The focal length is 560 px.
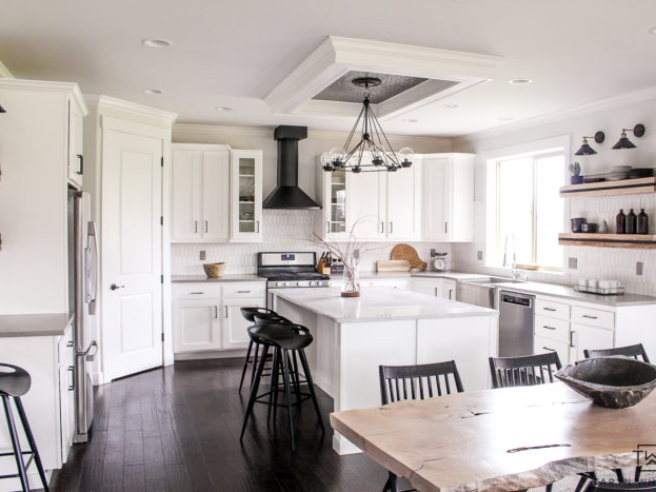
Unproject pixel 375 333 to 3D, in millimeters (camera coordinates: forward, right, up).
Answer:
(3764, 318, -585)

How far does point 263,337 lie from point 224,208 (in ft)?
9.55

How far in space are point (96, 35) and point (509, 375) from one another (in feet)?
10.5

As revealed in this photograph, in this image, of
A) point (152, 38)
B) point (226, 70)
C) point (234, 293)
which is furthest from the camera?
point (234, 293)

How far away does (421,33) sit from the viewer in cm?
353

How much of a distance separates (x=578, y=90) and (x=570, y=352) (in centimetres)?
231

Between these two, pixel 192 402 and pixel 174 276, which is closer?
pixel 192 402

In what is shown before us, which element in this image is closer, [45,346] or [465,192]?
[45,346]

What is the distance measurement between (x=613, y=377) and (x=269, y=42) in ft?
9.32

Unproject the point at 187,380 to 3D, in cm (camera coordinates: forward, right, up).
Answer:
(548, -135, -130)

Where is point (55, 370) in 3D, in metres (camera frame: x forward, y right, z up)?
(3.12, -1.49, -0.68)

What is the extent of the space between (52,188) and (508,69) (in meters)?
3.32

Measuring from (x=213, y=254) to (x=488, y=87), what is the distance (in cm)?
375

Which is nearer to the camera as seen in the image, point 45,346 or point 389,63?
point 45,346

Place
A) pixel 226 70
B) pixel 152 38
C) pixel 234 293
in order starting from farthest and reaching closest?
pixel 234 293 > pixel 226 70 > pixel 152 38

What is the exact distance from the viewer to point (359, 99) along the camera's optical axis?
17.3 ft

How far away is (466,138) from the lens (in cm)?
749

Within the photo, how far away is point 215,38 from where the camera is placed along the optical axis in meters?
3.67

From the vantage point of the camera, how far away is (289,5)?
312 cm

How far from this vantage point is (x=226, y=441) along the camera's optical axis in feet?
12.8

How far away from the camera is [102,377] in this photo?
5317 millimetres

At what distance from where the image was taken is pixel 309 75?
164 inches

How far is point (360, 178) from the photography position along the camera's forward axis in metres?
7.10
